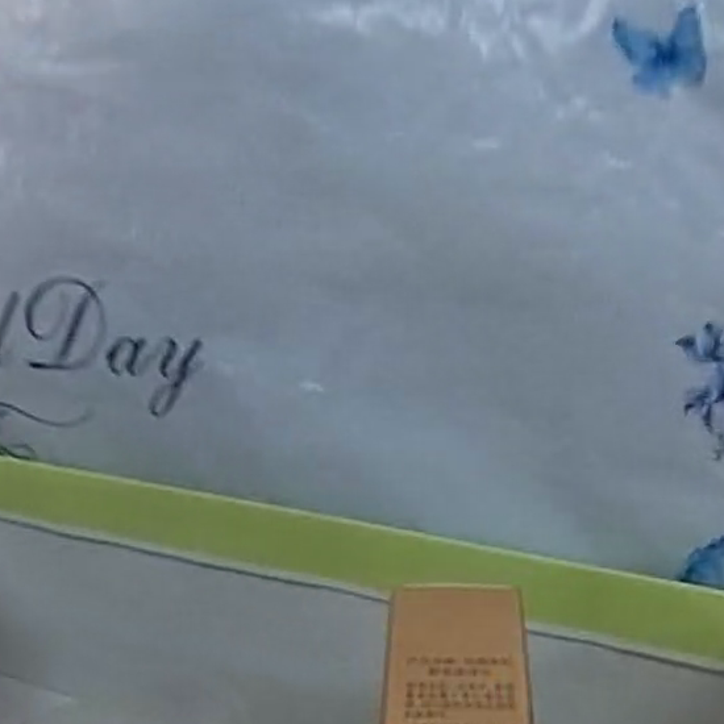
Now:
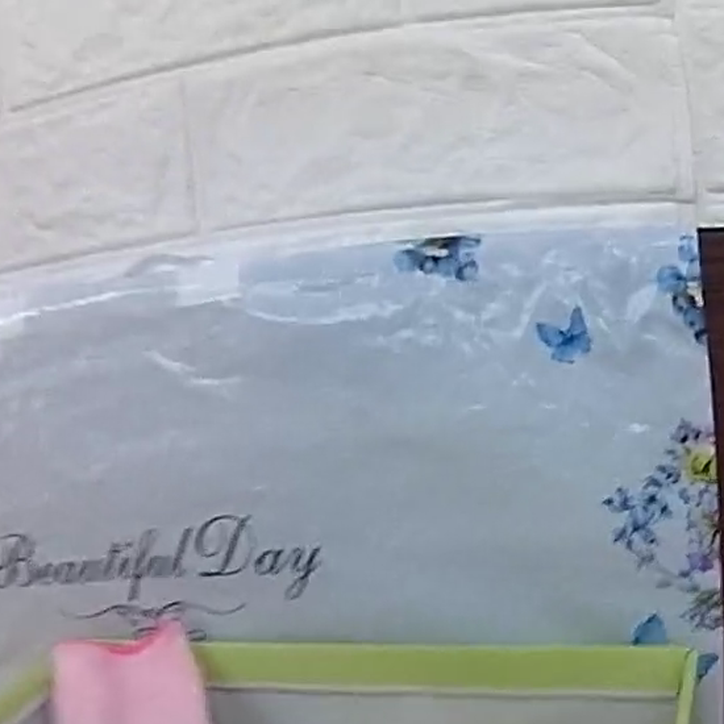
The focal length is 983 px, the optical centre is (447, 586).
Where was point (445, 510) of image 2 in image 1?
[411, 308]
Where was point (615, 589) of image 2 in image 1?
[670, 482]
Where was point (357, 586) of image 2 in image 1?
[256, 409]
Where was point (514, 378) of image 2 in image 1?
[561, 105]
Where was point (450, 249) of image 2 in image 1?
out of view
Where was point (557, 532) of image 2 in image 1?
[593, 375]
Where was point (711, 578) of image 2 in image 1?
out of view
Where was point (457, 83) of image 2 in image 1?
out of view
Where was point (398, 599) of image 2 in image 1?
[318, 438]
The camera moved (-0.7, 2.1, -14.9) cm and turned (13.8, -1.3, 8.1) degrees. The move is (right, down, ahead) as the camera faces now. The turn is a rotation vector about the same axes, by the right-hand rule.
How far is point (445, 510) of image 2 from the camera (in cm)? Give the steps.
Match in image 1: (411, 308)
Lens distortion: too large to triangulate
Depth: about 37.3 cm
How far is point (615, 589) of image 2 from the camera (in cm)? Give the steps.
Match in image 1: (670, 482)
Lens distortion: small
Corrected for the turn = (670, 482) rotated by (-13.8, 1.3, -8.1) degrees = (693, 687)
Shift in y = 687 - 589 = 98 px
Pixels from centre = 687 - 586 = 101 px
Depth = (focal length * move down - pixels from centre * move ahead) / shift = (983 * 2.1 - 101 * (-14.9)) / 98 = (2064.3 - (-1504.9)) / 98 = 3569.2 / 98 = 36.4 cm
